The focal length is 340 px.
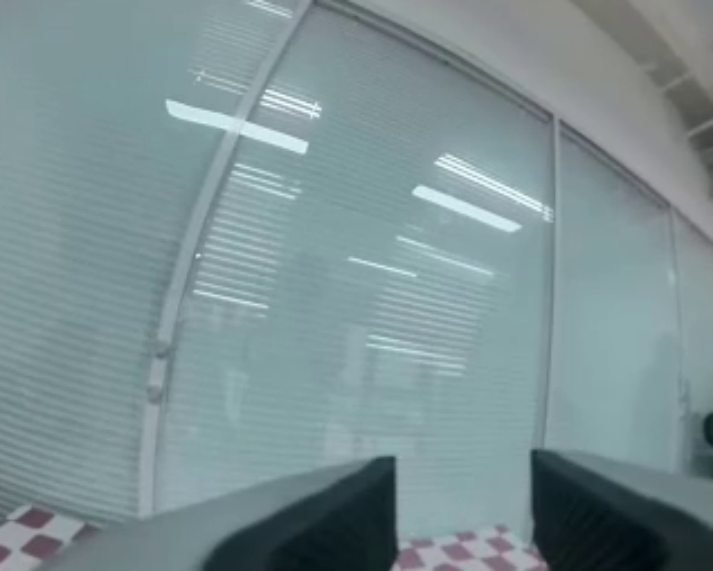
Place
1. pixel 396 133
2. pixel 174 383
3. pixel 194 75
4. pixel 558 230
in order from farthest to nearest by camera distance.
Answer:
1. pixel 558 230
2. pixel 396 133
3. pixel 194 75
4. pixel 174 383

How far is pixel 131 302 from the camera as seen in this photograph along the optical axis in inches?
30.39

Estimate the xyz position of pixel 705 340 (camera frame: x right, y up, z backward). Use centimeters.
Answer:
(251.6, -41.2, -164.3)

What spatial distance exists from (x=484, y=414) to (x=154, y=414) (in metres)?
0.92

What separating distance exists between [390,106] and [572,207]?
0.93 meters

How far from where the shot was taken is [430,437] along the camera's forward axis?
929 millimetres

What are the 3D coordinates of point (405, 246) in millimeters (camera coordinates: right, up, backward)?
(146, 120, -1013)

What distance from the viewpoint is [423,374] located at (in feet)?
3.14

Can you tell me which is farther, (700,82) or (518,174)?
(700,82)

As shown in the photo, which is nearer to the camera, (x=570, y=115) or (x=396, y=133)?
(x=396, y=133)

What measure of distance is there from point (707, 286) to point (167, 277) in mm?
3300

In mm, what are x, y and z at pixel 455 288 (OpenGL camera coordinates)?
(310, -10, -1039)

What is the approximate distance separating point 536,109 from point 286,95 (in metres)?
1.12

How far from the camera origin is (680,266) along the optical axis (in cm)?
162.0

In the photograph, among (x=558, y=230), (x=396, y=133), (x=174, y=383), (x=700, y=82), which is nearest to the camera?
(x=174, y=383)

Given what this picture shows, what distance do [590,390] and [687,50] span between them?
2.63 meters

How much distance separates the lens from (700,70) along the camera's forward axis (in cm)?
148.8

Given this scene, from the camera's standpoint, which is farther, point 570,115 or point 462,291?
point 570,115

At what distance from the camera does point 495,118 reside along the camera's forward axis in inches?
48.86

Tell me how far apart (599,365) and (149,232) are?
1690 millimetres

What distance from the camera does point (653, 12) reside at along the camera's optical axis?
1.35 meters

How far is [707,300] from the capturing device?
173.3 cm

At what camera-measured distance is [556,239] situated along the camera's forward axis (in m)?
1.23
